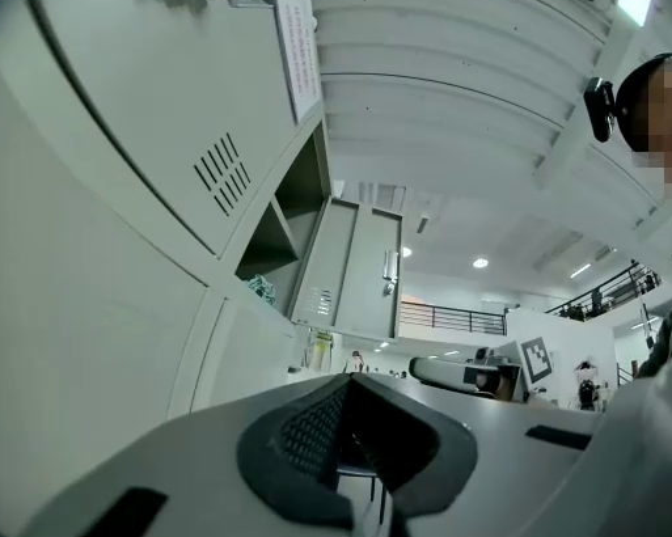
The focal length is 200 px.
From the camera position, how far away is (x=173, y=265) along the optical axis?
13.6 cm

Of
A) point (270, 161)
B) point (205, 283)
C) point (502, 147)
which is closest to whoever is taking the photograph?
point (205, 283)

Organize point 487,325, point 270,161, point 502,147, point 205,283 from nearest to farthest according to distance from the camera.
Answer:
1. point 205,283
2. point 270,161
3. point 502,147
4. point 487,325

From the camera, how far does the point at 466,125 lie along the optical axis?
1097mm

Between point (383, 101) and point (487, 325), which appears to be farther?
point (487, 325)

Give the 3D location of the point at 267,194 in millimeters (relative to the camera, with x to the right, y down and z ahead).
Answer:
(-97, -106, 267)

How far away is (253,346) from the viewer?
10.65 inches

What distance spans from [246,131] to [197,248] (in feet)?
0.468

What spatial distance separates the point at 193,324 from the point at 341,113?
1667 mm

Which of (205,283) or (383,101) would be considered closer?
(205,283)

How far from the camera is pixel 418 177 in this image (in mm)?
1329

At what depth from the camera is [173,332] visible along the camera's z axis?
136 mm

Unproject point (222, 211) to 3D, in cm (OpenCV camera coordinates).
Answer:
(-11.7, -6.0, 18.6)

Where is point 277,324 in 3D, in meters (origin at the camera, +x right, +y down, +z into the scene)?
(-0.111, 0.103, 0.353)

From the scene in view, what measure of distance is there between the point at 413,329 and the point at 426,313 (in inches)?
28.97

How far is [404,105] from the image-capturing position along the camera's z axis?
1.129 m

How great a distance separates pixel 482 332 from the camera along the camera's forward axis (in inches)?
227.32

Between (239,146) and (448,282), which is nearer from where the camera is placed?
(239,146)

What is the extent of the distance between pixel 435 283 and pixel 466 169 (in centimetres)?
572.3

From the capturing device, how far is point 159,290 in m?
0.123

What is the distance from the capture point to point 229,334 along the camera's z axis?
0.708ft

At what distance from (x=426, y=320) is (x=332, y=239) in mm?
6525

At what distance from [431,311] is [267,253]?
6.734 meters
